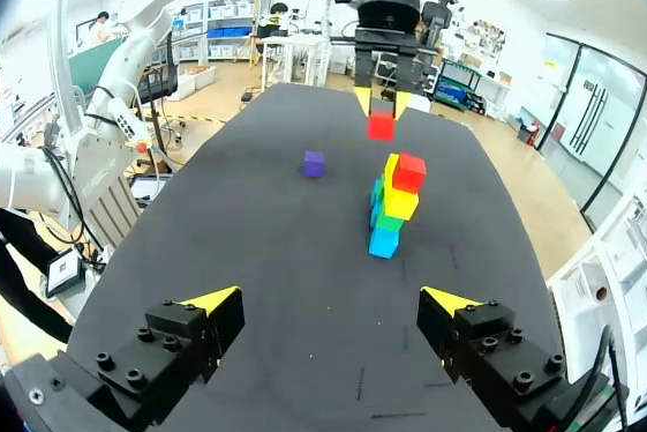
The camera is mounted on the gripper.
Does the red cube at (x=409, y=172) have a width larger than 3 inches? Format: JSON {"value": false}
